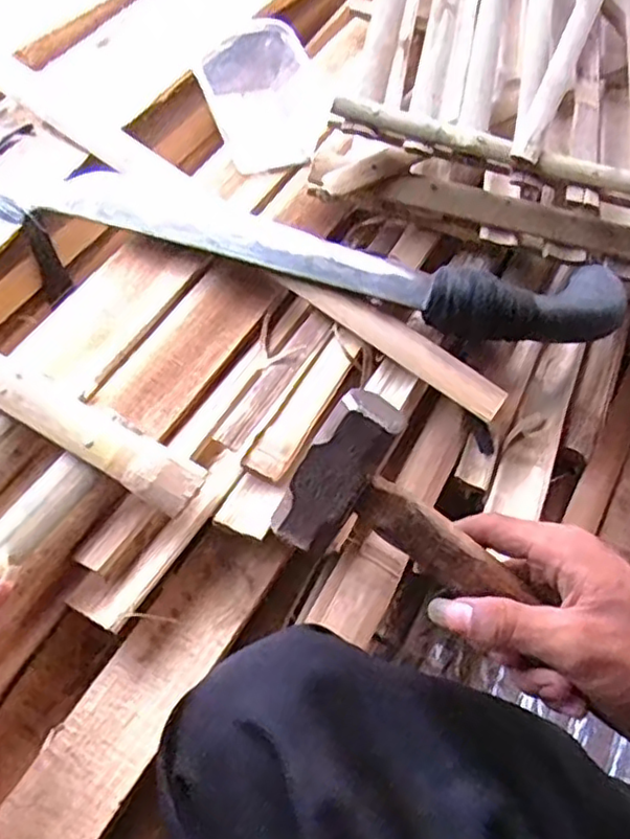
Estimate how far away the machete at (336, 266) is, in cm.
46.8
